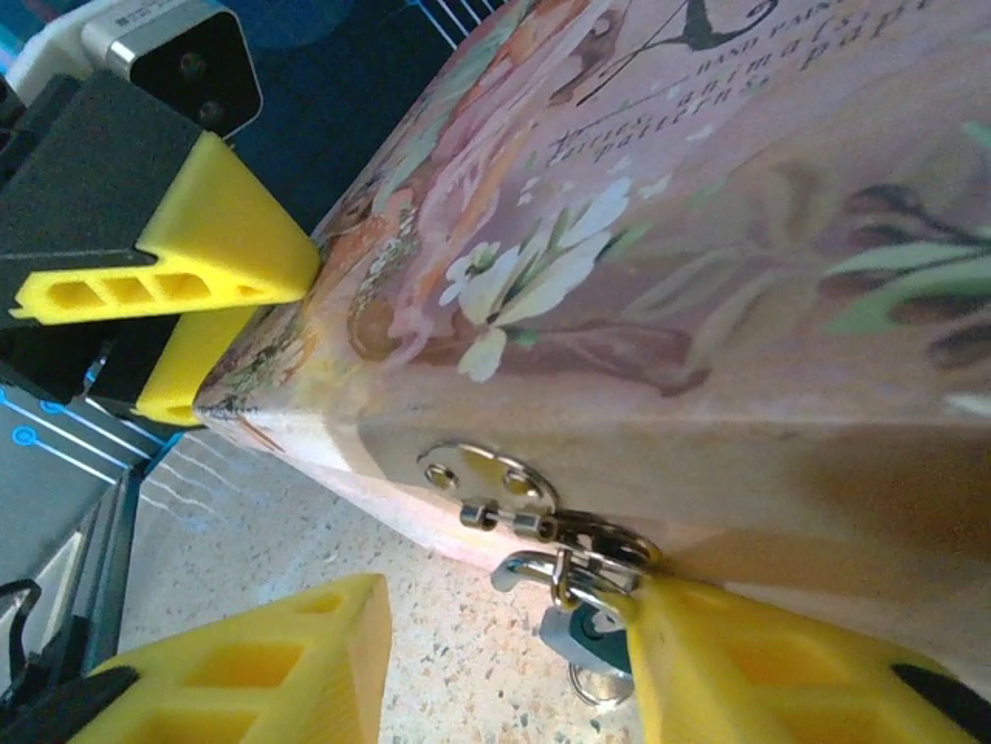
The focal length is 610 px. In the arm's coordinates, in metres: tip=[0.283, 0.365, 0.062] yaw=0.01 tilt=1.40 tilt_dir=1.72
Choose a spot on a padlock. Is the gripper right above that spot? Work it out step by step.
Padlock: at (579, 633)
Spot straight below the gripper: (561, 640)
Gap right in the image ≈ 0.003 m
Gap up in the image ≈ 0.001 m
Image right, in the arm's axes = (cos(yaw), sin(yaw)) = (cos(0.01), sin(0.01)) = (1.000, 0.010)
Image up, in the arm's axes = (-sin(yaw), cos(yaw)) = (-0.010, 1.000)
Move = gap right × image right + gap up × image up = 0.003 × (1.000, 0.010) + 0.001 × (-0.010, 1.000) = (0.003, 0.001) m
New position = tip + move = (0.283, 0.365) + (0.003, 0.001) = (0.286, 0.366) m
Length of the move = √(0.003² + 0.001²) = 0.003 m
Lined up (within 0.02 m)? 0.003 < 0.02, so yes
